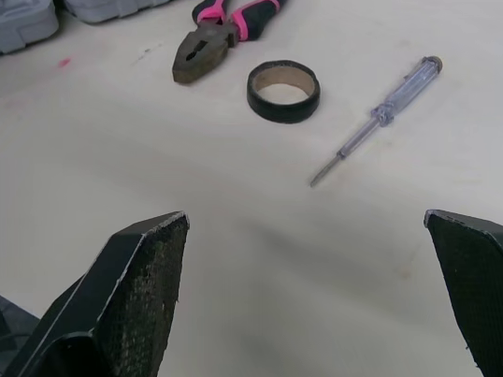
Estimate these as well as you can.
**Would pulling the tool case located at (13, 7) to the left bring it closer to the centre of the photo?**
No.

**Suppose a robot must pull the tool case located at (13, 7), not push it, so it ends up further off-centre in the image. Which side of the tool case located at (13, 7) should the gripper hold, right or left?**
Left.

